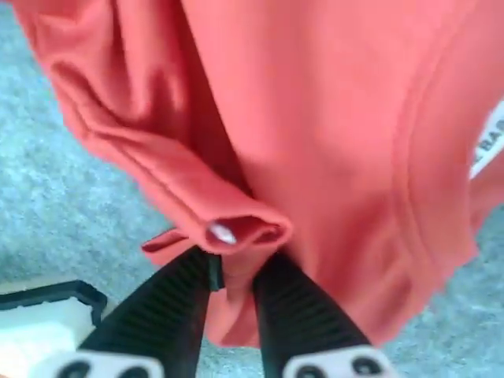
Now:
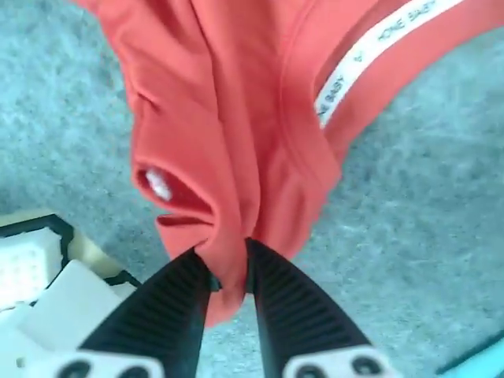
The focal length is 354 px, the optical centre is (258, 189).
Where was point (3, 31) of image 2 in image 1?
out of view
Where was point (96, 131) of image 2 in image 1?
[132, 190]
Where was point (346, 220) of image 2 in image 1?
[473, 296]
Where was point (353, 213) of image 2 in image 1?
[488, 287]
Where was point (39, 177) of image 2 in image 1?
[61, 242]
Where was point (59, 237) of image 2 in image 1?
[89, 309]
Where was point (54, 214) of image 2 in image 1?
[81, 281]
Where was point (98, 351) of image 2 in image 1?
on the gripper
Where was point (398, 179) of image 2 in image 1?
out of view
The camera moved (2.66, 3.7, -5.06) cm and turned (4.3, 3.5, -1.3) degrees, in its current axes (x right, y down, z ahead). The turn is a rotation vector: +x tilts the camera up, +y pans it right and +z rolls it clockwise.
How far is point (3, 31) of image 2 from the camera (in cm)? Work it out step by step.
Match in image 1: out of view, so can't triangulate
Depth ≈ 15.7 cm
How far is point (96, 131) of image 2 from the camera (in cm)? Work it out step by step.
Match in image 1: (132, 190)
Lens distortion: small
Without the rotation = (132, 190) rotated by (-4.3, -3.5, 1.3) degrees = (106, 214)
Parallax in y = 214 − 131 = 83 px
Pixels from centre = 214 − 189 = 25 px
Depth = (focal length × move down − pixels from centre × move ahead) ÷ parallax = (354 × 3.7 − 25 × (-5.06)) ÷ 83 = (1309.8 − (-126.5)) ÷ 83 = 1436.3 ÷ 83 = 17.3 cm
